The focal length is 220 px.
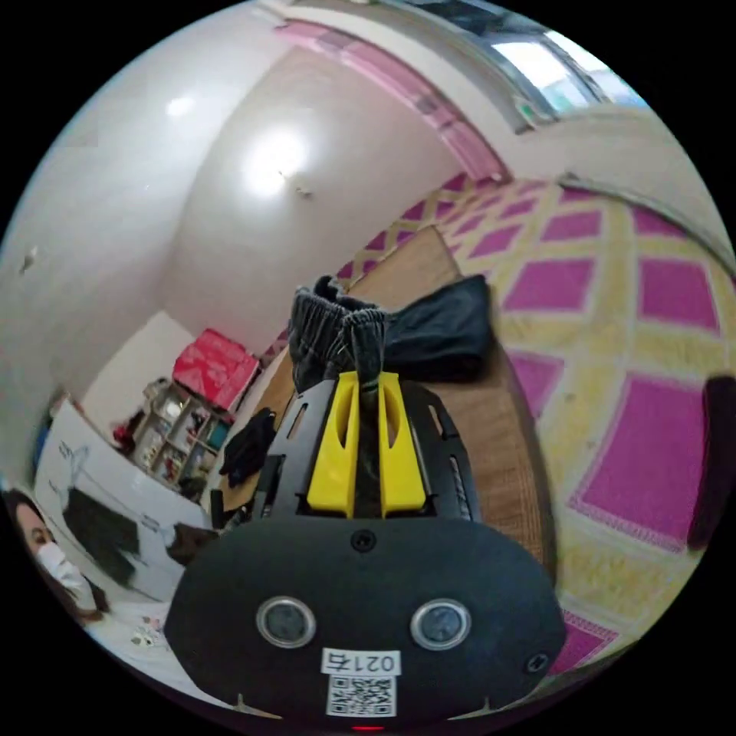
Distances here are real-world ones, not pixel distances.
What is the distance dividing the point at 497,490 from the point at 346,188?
2.082 metres

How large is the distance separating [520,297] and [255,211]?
2.348 metres

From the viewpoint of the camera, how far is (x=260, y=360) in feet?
10.420

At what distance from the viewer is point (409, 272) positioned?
1.011 m

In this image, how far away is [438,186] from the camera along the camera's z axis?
1.284m

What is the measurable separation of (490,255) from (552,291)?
322 mm

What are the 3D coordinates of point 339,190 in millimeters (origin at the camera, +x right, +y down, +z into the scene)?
(-258, -1526, 1421)

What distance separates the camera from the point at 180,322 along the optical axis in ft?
9.068

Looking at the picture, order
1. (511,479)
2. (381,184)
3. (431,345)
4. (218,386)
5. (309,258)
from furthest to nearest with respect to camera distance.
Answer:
(218,386) > (309,258) > (381,184) > (431,345) > (511,479)

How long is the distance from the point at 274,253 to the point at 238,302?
938 mm

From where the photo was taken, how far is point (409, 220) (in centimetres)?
152.7

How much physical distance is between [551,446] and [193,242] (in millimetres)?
3307

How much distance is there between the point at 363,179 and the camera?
4.362 feet

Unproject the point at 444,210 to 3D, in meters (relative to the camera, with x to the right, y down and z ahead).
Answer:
(0.600, -1.317, 1.402)

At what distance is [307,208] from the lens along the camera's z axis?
1.555 meters

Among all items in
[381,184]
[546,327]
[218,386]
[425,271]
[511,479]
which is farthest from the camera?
[218,386]

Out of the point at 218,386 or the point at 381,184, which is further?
the point at 218,386

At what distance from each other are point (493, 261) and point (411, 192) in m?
1.382

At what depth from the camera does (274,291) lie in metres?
2.251

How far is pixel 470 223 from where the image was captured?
0.863 meters

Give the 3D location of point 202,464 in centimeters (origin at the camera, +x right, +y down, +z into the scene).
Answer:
(-230.7, 124.6, 230.4)

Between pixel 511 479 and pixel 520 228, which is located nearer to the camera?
pixel 511 479
